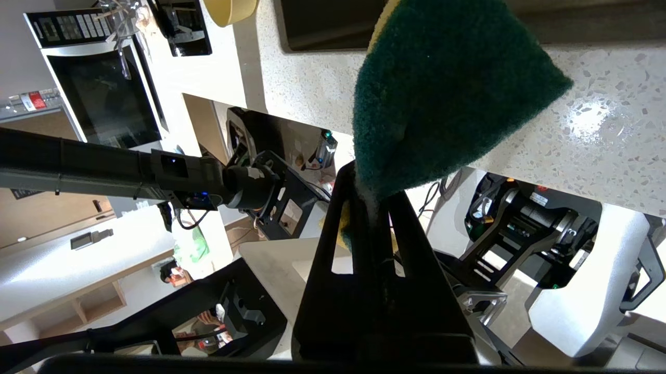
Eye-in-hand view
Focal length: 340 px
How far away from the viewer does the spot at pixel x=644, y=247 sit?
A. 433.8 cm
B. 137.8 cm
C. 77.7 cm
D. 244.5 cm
C
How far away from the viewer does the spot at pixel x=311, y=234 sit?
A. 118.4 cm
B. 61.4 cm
B
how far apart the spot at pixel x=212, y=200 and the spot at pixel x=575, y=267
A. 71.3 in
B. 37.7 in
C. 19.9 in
B
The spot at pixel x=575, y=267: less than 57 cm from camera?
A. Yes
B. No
B
